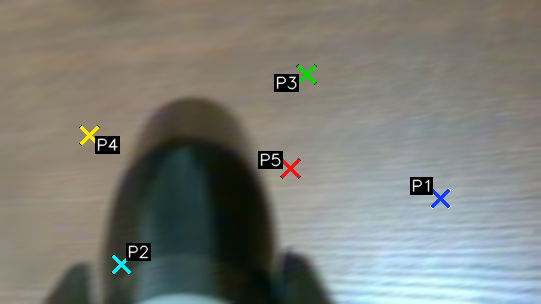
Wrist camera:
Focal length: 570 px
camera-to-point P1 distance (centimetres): 27.2
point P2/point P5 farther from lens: point P5
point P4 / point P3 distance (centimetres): 10.5
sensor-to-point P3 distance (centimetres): 25.8
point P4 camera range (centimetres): 26.3
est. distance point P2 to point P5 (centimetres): 18.7
